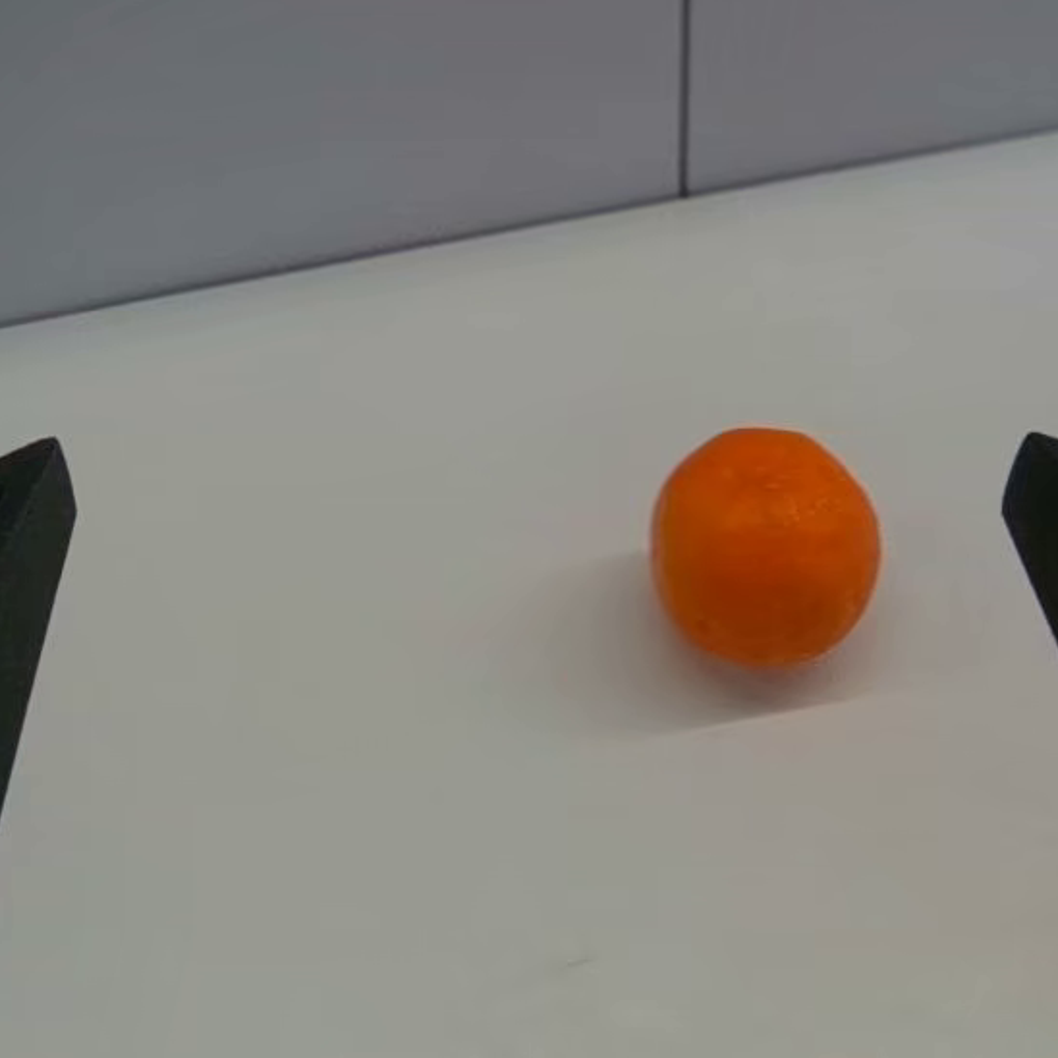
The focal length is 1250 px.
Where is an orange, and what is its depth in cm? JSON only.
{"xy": [765, 533], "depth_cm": 37.5}
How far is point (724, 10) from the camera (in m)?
0.507
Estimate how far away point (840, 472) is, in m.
0.389
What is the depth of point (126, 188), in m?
0.536
